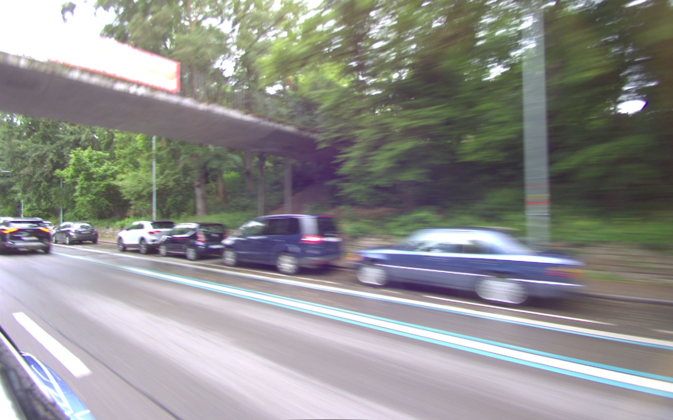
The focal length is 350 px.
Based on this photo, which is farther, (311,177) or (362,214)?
(311,177)

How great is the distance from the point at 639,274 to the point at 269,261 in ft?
30.5

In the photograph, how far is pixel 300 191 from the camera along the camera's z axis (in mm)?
22390

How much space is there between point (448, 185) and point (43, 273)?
47.0 ft

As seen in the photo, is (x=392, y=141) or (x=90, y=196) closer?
(x=392, y=141)

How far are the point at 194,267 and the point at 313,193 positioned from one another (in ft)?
34.5

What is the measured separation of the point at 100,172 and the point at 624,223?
36.1m

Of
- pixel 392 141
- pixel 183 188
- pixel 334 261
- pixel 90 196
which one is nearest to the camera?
pixel 334 261

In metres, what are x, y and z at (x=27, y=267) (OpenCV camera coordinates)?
(-10.07, 1.88, 11.57)

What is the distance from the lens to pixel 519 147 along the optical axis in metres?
14.4

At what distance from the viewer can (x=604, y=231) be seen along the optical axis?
878cm

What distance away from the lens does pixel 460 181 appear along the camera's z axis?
49.1 ft

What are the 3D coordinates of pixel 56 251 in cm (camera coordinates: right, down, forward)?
(-1202, 183, 1529)

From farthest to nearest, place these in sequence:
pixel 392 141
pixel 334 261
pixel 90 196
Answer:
pixel 90 196 > pixel 392 141 > pixel 334 261

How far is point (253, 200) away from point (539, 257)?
59.7 ft

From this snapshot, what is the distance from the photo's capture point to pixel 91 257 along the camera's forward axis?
50.5ft

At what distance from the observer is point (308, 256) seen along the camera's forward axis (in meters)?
9.57

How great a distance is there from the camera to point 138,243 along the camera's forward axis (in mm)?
16297

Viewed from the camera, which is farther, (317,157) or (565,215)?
(317,157)

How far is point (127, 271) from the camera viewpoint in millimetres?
10850

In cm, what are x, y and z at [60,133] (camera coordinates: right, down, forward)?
(-2695, -734, 3481)

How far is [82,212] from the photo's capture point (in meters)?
35.6

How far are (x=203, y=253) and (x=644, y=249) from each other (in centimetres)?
1326
